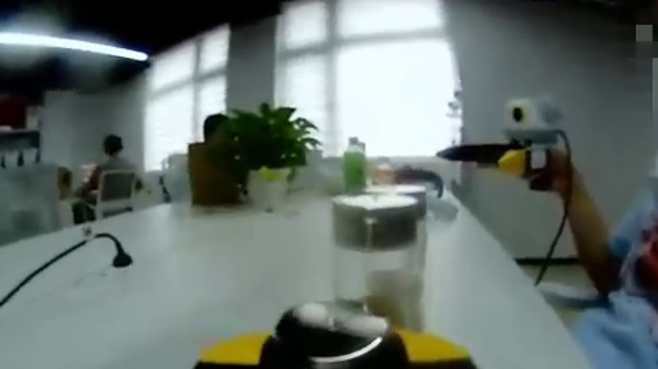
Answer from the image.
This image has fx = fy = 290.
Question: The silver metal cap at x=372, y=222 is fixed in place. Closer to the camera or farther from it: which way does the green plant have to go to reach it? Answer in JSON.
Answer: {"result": "closer"}

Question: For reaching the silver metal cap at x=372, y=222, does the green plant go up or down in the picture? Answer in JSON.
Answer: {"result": "down"}

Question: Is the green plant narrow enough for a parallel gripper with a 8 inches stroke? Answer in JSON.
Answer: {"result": false}

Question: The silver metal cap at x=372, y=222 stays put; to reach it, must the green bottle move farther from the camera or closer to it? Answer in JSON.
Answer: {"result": "closer"}

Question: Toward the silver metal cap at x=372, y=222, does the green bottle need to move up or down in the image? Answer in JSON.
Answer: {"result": "down"}

